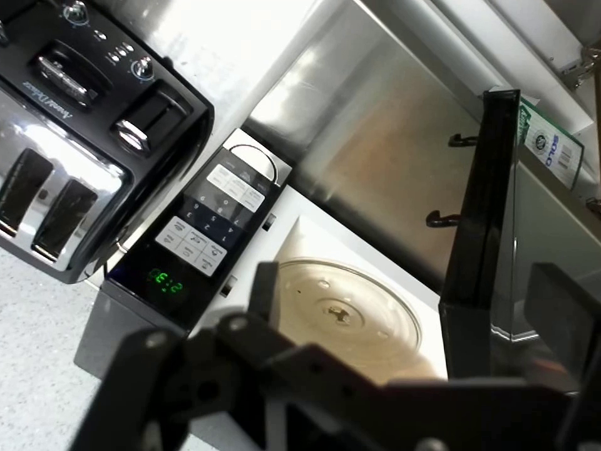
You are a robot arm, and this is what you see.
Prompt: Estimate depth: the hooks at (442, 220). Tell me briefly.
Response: The hooks at (442, 220) is at a depth of 327 millimeters.

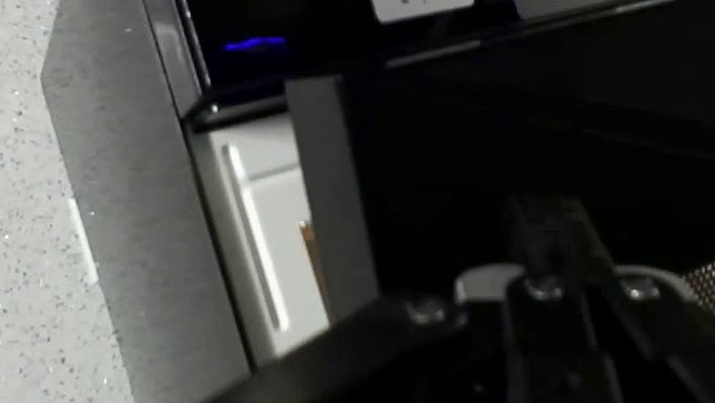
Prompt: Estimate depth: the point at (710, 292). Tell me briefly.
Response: The point at (710, 292) is at a depth of 193 millimeters.

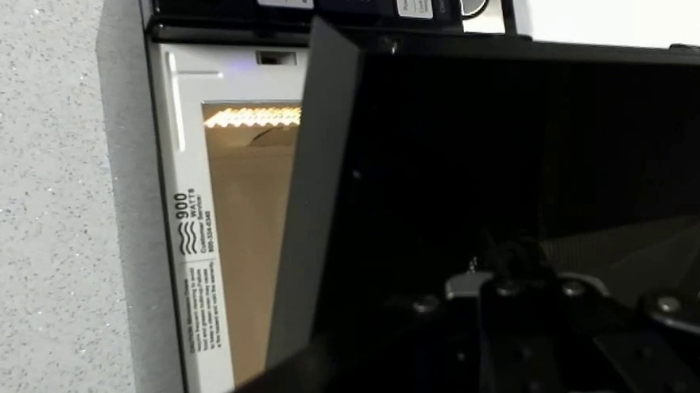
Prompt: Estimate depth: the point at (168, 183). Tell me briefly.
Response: The point at (168, 183) is at a depth of 348 millimeters.

